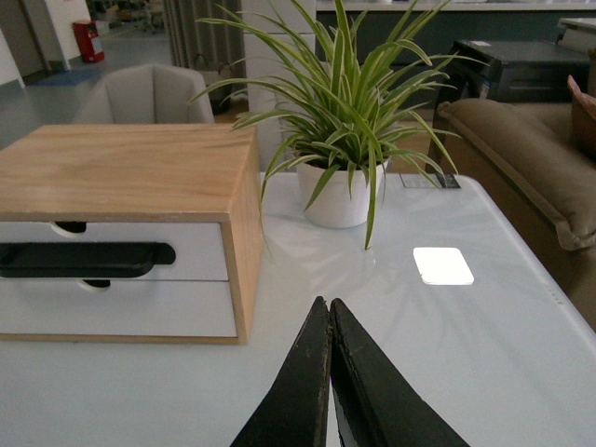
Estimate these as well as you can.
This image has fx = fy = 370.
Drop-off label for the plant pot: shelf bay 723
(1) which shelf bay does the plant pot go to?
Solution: shelf bay 723
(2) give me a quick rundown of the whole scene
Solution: It's an indoor space with a white table in front, carrying a wood-topped drawer unit, a leafy plant in a white pot and a flat white square. Behind it are a light-coloured chair and a red fire extinguisher, with brown cushioned seating on the right. The dark gripper tips reach in from the bottom edge.
(3) How far away does the point at (106, 203) sit from the point where this was shot in cm?
Solution: I'd estimate 38.5 cm.
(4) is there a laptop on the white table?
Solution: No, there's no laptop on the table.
(5) Estimate the camera's range to the brown sofa at (521, 150). In cm, please.
Solution: Looks like 117.8 cm.
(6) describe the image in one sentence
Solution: A white table holds a wooden box with white drawer fronts, a potted plant with long striped leaves and a small white square, with dark pointed gripper jaws at the bottom.
